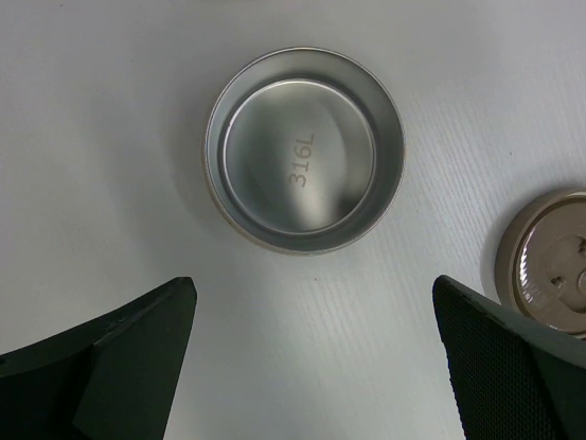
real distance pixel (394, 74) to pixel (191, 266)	18.4 centimeters
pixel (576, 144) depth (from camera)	28.3 centimeters
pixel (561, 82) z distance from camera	27.9 centimeters
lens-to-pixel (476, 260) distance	28.7 centimeters
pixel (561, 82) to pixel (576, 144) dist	4.5 centimeters
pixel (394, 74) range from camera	27.3 centimeters
